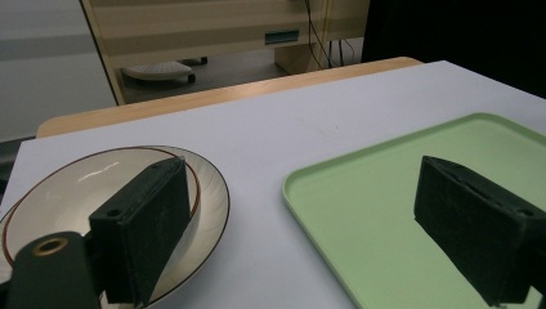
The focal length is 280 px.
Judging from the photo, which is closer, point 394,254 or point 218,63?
point 394,254

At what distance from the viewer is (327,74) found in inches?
23.62

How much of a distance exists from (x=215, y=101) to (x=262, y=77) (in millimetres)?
1495

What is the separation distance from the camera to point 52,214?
0.20 meters

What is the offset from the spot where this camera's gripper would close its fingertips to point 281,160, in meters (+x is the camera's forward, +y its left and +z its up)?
(0.224, 0.000, 0.001)

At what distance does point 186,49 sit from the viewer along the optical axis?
138.3 cm

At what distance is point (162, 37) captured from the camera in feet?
4.26

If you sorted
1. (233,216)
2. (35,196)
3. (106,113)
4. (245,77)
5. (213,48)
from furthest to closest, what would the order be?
(245,77) > (213,48) > (106,113) > (233,216) > (35,196)

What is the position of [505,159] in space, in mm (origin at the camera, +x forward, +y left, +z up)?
(352, -295, -5)

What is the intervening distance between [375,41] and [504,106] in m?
1.06

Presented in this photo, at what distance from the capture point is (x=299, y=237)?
0.830 ft

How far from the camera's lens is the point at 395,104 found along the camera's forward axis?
459 mm

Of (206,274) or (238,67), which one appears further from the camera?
(238,67)

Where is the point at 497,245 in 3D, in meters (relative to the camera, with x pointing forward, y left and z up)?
(0.066, -0.053, -0.021)

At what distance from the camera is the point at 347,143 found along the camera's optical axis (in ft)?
1.21

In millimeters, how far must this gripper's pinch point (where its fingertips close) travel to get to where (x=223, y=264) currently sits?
151

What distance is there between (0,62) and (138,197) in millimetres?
1409

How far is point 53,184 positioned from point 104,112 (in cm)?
27.9

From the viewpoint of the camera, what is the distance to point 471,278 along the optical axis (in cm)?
7.3

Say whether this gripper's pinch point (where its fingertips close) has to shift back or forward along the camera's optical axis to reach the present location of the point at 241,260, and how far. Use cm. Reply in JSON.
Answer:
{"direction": "forward", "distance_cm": 11.9}

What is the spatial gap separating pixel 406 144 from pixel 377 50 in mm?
1160

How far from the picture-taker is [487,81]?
0.55 meters

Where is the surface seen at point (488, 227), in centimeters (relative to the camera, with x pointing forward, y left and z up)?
(6.8, -5.3, -1.8)

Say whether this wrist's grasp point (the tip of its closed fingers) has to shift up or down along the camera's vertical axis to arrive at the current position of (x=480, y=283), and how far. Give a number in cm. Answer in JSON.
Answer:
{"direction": "down", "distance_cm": 2.6}

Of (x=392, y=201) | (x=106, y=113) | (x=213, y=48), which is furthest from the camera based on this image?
(x=213, y=48)

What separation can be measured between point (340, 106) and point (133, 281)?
423mm

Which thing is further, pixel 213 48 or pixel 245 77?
pixel 245 77
